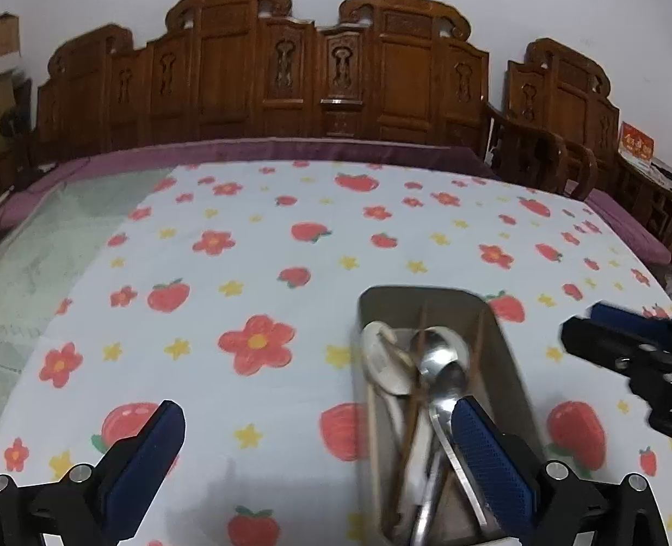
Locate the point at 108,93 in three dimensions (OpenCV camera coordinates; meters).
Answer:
(-0.986, -0.842, 1.079)

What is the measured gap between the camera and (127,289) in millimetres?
340

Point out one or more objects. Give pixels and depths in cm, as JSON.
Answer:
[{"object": "steel tray", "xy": [429, 295], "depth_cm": 28.8}]

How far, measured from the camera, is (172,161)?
999mm

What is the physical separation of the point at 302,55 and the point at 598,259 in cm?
118.7

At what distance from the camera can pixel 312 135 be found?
4.025 feet

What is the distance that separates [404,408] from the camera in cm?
24.1

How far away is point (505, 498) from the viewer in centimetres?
6.6

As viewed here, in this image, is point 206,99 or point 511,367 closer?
point 511,367

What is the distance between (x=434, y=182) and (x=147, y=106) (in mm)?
1227

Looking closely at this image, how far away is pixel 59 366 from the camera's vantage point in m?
0.24

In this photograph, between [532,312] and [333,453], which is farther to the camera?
[532,312]

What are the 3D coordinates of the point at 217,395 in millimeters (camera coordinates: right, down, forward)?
(-97, 99, 248)

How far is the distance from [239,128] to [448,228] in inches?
40.64

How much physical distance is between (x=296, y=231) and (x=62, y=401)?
1.150 ft

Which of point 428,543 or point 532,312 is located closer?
point 428,543

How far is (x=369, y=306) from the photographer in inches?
11.14

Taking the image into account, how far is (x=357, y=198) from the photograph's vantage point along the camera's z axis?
54.2 centimetres
